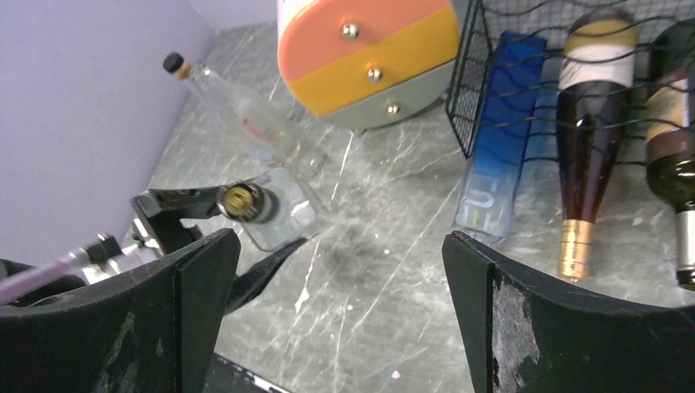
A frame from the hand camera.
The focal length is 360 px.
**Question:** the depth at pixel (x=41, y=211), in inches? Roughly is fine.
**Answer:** Pixel (x=41, y=211) sits about 26 in away.

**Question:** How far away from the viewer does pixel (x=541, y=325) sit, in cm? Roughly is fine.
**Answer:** Roughly 7 cm.

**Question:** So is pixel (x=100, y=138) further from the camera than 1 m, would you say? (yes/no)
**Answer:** No

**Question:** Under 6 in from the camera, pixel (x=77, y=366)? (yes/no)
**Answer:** Yes

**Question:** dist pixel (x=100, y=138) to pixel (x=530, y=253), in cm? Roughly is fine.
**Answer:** It's about 83 cm.

